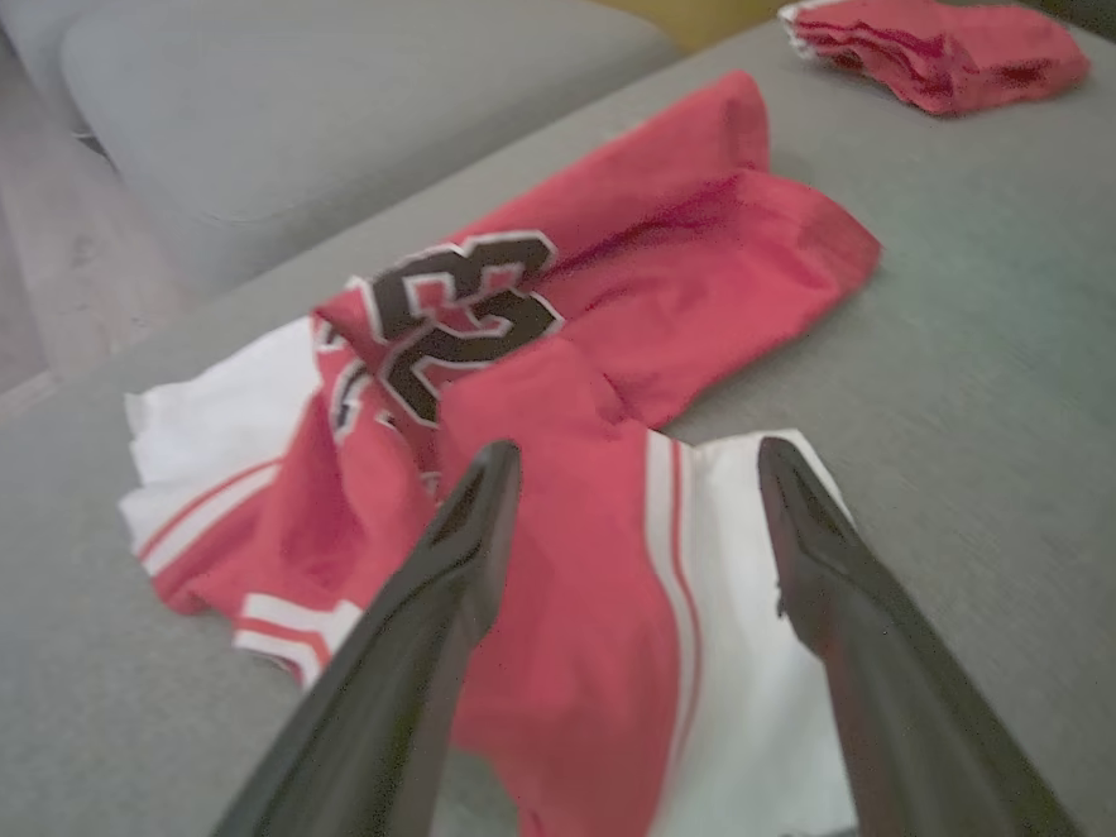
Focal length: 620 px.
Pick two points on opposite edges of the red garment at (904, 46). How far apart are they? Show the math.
Actual span ~ 21.1 cm
Endpoints: (784, 25), (1081, 79)
Span in pixels = sqrt((1081 - 784)**2 + (79 - 25)**2) = 302 px
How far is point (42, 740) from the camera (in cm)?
19.6
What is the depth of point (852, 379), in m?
0.266
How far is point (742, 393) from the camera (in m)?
0.263
